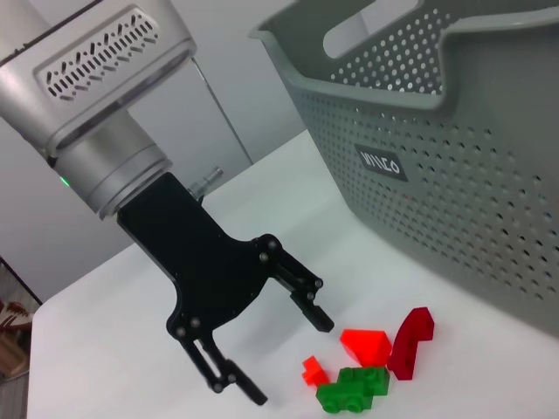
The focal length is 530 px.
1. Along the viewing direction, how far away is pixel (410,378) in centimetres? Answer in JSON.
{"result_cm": 33.1}
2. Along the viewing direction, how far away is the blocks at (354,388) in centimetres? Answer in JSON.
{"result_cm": 33.0}
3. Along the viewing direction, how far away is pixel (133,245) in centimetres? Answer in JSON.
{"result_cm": 72.0}
